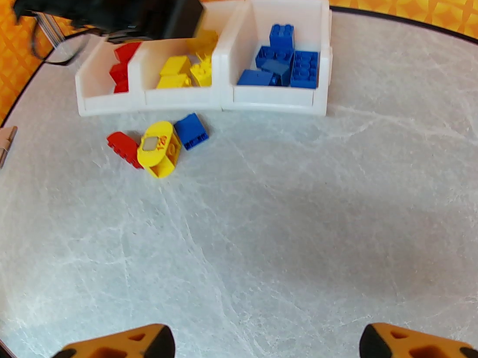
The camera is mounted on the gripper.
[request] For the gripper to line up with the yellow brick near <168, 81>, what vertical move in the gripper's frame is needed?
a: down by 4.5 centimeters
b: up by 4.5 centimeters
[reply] b: up by 4.5 centimeters
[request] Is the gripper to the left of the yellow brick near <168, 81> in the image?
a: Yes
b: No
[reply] b: No
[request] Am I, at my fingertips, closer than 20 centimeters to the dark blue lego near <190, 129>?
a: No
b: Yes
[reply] a: No
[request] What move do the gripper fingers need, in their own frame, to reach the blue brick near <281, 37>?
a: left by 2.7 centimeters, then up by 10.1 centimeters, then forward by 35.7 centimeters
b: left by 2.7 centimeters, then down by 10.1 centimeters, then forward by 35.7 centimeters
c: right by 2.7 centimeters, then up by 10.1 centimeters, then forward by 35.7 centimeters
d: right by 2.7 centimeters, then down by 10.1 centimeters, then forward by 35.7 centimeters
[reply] c: right by 2.7 centimeters, then up by 10.1 centimeters, then forward by 35.7 centimeters
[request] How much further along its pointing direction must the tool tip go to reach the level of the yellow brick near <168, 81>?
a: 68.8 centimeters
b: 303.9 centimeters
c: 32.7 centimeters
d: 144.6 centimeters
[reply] c: 32.7 centimeters
